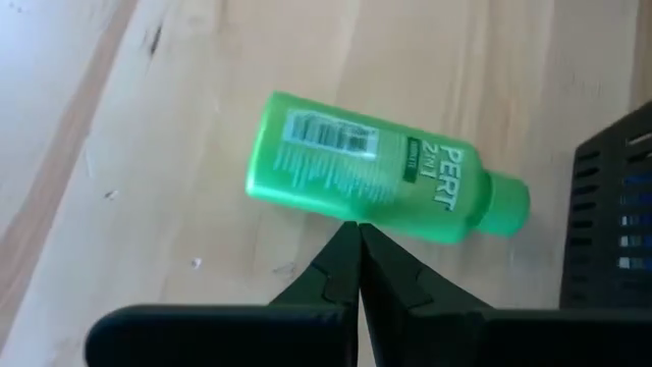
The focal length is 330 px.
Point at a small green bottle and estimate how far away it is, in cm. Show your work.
Pixel: (377, 168)
Edges: (255, 141), (528, 210)
Size in pixels = √((528 - 255)² + (210 - 141)²) = 282 px
True size ≈ 9.7 cm
Depth = focal length × true size / size in pixels = 330 × 9.7 / 282 = 11.4 cm
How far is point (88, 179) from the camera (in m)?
0.120
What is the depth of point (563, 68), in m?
0.151
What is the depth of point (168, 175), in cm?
12.3
